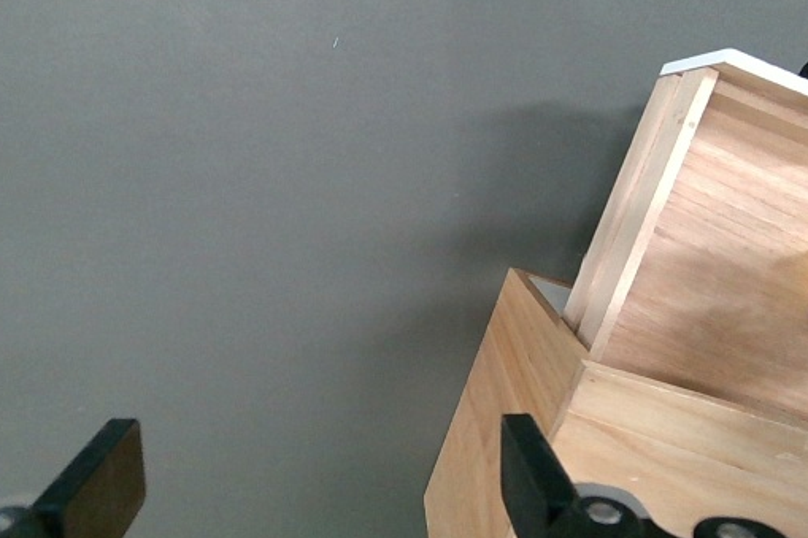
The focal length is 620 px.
Which way must you shift to be aligned with the drawer seen at x=738, y=249: left or right? Tell me briefly. Hmm, right.
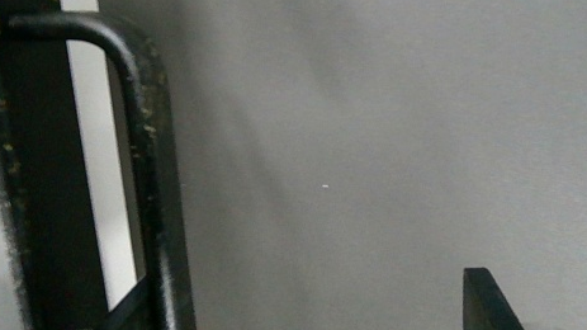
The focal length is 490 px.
Which way must you shift to be aligned with the black bar handle seen at x=151, y=175: left or right? Tell me briefly. Hmm, left.
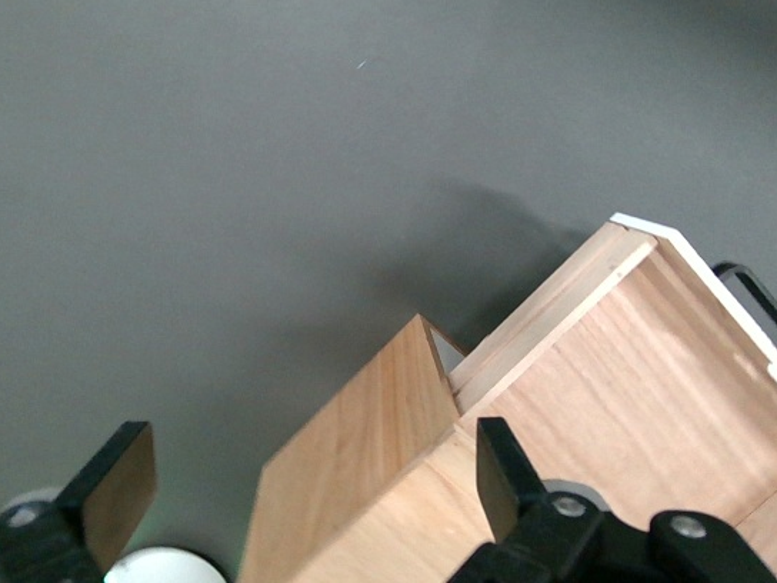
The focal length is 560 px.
Which way must you shift to be aligned with the drawer seen at x=663, y=385: left or right? Tell me briefly. Hmm, right.
